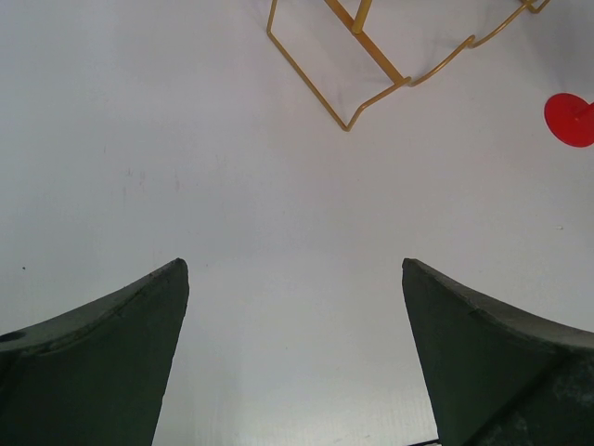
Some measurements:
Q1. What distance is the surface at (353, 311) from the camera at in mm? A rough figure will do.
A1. 341 millimetres.

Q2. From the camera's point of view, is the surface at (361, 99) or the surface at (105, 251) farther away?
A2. The surface at (361, 99).

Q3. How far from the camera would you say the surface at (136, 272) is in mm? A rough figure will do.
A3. 322 millimetres.

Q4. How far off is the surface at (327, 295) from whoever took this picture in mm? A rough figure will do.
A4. 341 millimetres.

